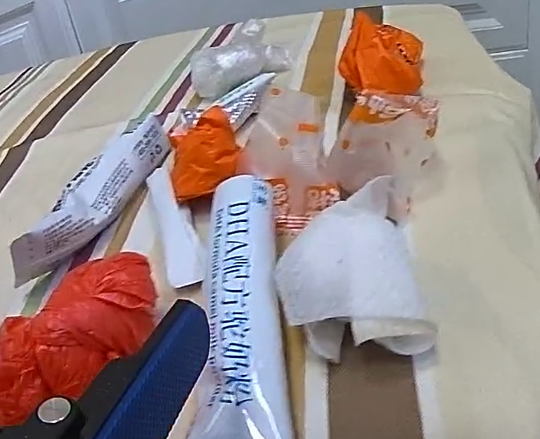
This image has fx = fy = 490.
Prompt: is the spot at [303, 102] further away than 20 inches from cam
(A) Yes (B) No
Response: (B) No

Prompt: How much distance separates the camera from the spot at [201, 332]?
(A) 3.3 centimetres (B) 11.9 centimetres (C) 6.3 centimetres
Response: (B) 11.9 centimetres

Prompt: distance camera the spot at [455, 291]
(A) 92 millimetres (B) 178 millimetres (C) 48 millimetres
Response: (B) 178 millimetres

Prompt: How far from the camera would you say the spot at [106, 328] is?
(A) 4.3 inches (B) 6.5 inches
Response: (B) 6.5 inches

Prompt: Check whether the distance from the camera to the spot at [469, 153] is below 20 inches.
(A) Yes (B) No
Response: (A) Yes

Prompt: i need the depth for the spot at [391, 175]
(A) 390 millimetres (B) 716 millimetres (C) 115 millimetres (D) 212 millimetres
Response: (D) 212 millimetres

